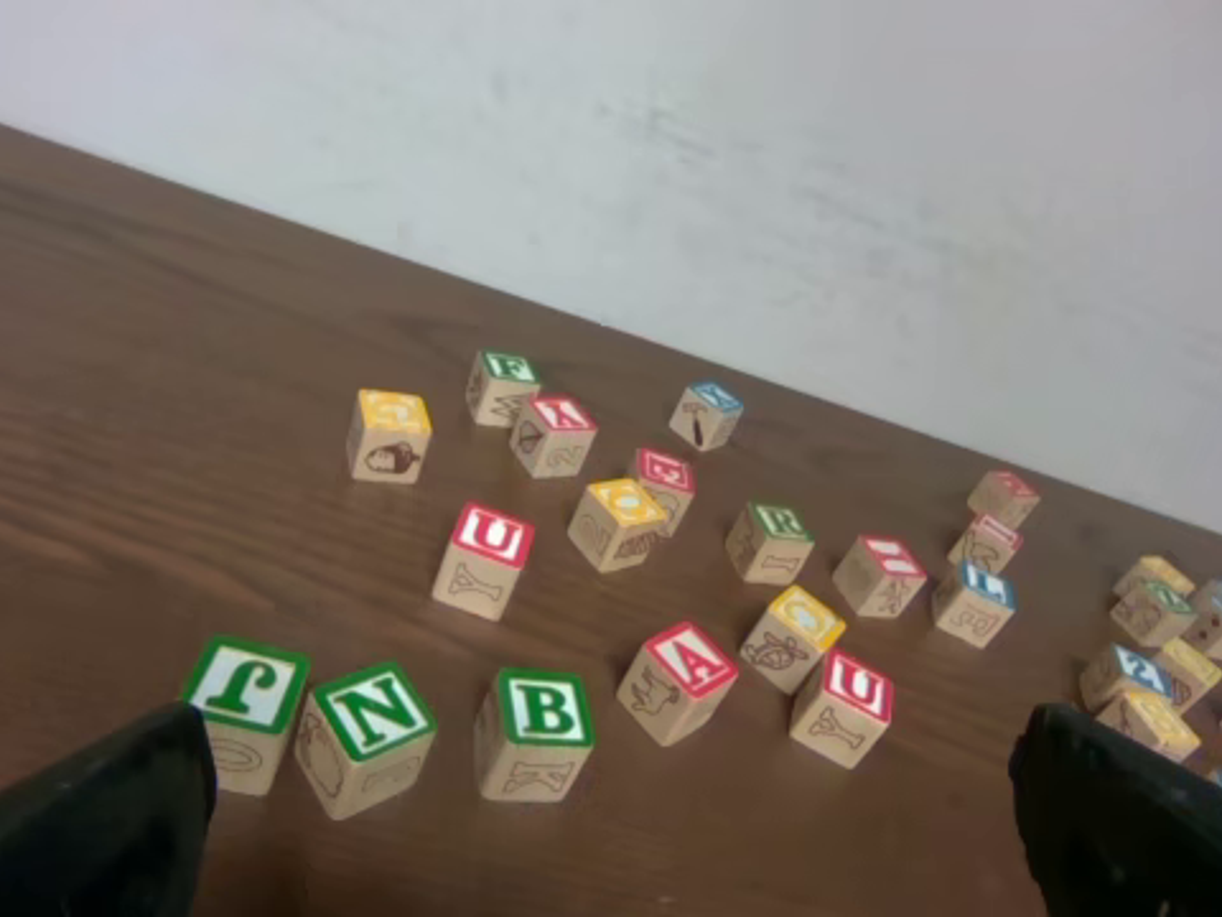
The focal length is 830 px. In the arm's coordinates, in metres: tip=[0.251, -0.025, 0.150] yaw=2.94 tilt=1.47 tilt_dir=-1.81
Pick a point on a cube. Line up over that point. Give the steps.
Cube: at (683, 673)
Going straight down, the gripper lands: below the picture
Error right in the picture ≈ 0.083 m
Error up in the picture ≈ 0.156 m
Picture right, in the arm's axes = (cos(yaw), sin(yaw)) = (cos(2.94), sin(2.94)) = (-0.980, 0.200)
Picture up, in the arm's axes = (-sin(yaw), cos(yaw)) = (-0.200, -0.980)
Move = error right * picture right + error up * picture up = 0.083 * (-0.980, 0.200) + 0.156 * (-0.200, -0.980) = (-0.113, -0.136) m
Goal = tip + move = (0.251, -0.025) + (-0.113, -0.136) = (0.138, -0.161) m
Length of the move = sqrt((-0.113)^2 + (-0.136)^2) = 0.177 m
Lined up before the move (within 0.02 m)? 0.177 >= 0.02, so no
